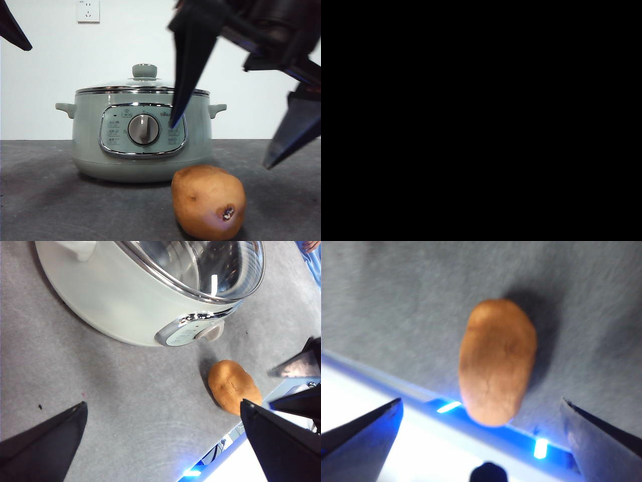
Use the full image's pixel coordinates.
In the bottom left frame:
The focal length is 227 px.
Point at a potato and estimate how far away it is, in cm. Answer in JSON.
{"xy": [234, 386], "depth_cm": 33.6}
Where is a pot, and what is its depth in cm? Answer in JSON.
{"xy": [126, 301], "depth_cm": 20.5}
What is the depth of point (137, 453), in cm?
26.8
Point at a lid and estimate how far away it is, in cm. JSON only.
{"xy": [210, 266], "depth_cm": 33.5}
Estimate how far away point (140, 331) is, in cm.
24.0
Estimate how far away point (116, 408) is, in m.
0.27
